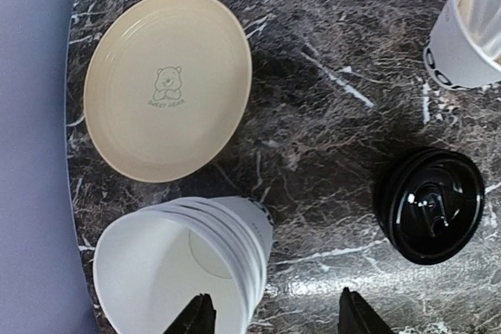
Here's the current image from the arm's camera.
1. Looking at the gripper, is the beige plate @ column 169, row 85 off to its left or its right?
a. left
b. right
a
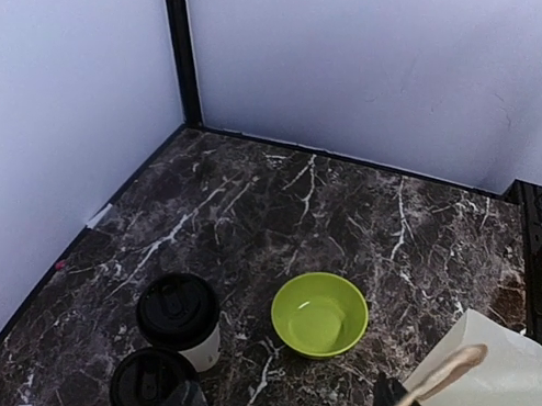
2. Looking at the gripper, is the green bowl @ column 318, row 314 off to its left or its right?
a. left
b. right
b
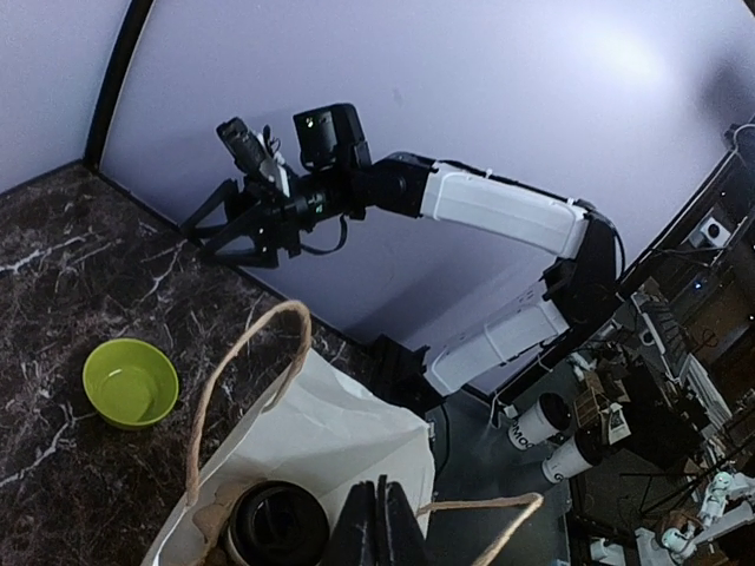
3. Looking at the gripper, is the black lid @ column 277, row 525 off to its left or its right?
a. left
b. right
a
